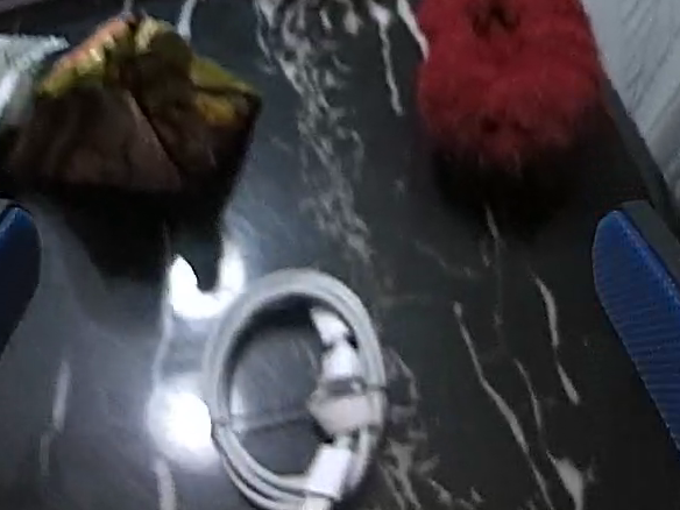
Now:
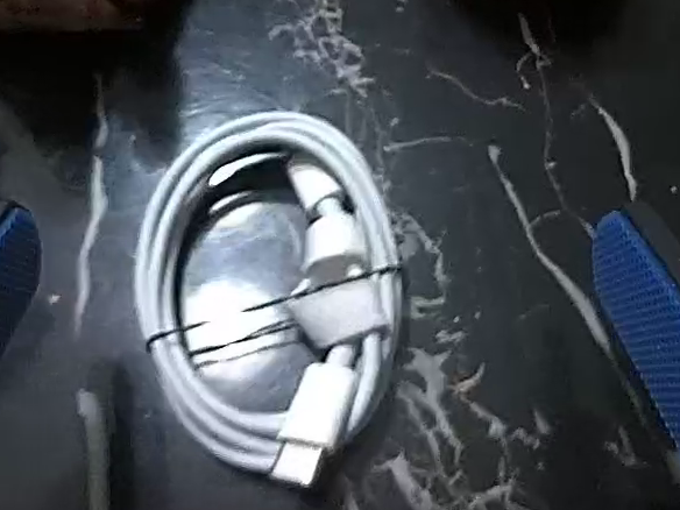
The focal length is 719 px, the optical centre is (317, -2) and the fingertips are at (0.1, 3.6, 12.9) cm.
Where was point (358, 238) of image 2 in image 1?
[359, 363]
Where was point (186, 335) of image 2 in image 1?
[235, 422]
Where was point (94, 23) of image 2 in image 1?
[166, 187]
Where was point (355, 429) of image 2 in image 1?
[353, 488]
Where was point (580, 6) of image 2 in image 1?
[531, 202]
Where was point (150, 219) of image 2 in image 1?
[211, 342]
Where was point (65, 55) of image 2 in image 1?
[139, 208]
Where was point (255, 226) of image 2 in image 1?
[285, 351]
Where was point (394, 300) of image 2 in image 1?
[381, 407]
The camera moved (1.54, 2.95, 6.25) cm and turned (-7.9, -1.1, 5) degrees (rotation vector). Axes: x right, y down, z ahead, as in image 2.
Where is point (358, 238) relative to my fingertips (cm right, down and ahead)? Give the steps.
Same point in image 1: (359, 363)
Lens distortion: too large to triangulate
Depth by eye ≈ 13.2 cm
Right of the camera ≈ 0.8 cm
Down from the camera ≈ 4.6 cm
Offset = (right, down, depth) − fingertips = (0.8, 4.6, 13.2) − (0.1, 3.6, 12.9) = (0.7, 1.0, 0.3) cm
If I closed now, would that point be between the fingertips? yes
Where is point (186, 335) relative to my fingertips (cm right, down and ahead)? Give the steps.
Same point in image 1: (235, 422)
Lens distortion: large, but it has little effect on this depth
With the camera's turn undone = (235, 422) rotated by (7.9, 1.1, -5) degrees = (285, 302)
Shift in x = 285 − 186 = 99 px
Pixels from centre = 285 − 317 = -32 px
Depth = (focal length × move right − pixels from centre × move ahead) / shift = (719 × 1.54 − (-32) × 6.25) / 99 = (1107.26 − (-200)) / 99 = 1307.26 / 99 = 13.2 cm
Right of the camera ≈ -2.6 cm
Down from the camera ≈ 6.8 cm
Offset = (right, down, depth) − fingertips = (-2.6, 6.8, 13.2) − (0.1, 3.6, 12.9) = (-2.7, 3.2, 0.3) cm
If I closed now, would that point be between the fingertips? no
